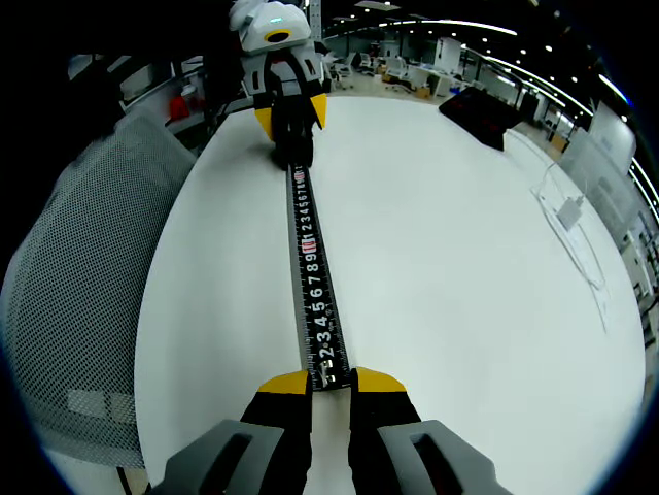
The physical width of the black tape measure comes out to 0.026m.
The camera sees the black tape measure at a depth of 0.124m.
